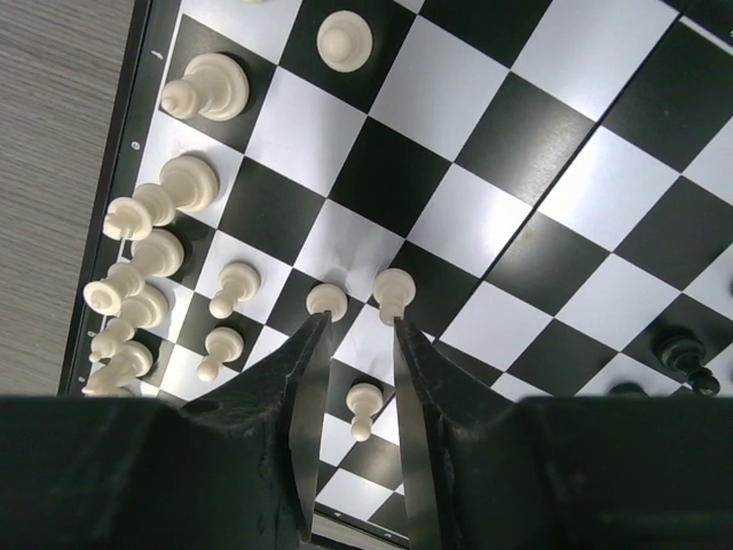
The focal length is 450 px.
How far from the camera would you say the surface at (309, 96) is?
around 141 millimetres

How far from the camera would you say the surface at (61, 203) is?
around 188 millimetres

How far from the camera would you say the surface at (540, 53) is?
around 129 millimetres

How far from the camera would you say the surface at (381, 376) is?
around 193 millimetres

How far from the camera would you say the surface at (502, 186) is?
around 148 millimetres

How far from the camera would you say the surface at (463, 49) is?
around 130 millimetres

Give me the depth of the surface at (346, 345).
around 187 millimetres

